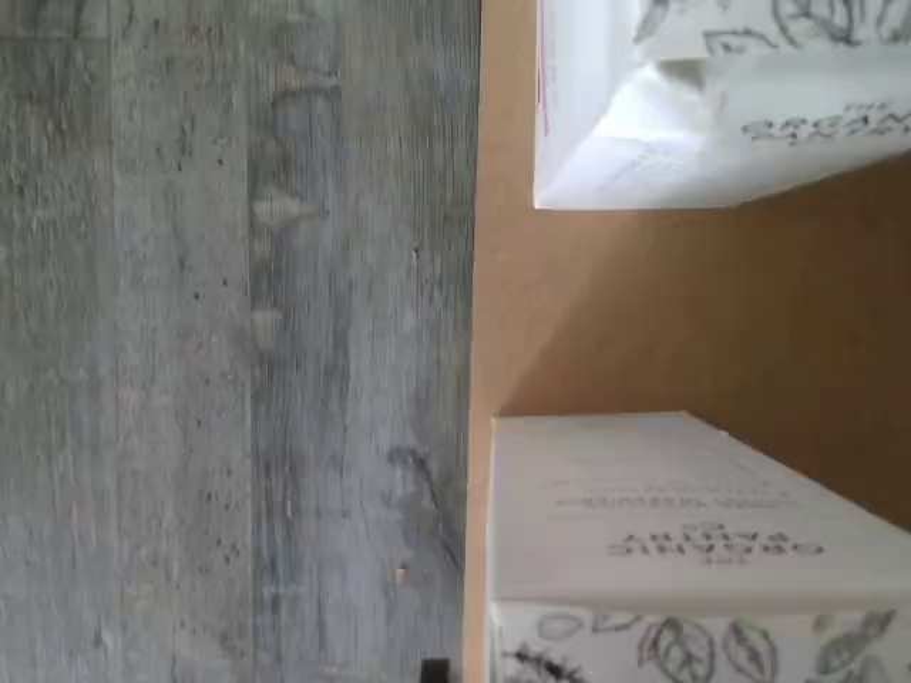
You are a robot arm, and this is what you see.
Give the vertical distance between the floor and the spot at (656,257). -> 7.4 cm.
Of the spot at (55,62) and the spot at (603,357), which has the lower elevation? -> The spot at (55,62).
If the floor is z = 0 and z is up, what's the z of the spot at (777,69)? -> 25.6 cm.
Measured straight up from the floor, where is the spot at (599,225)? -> 7.3 cm.
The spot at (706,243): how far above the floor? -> 7.5 cm.
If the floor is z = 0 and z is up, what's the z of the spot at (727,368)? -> 7.6 cm.
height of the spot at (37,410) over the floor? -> 0.0 cm.
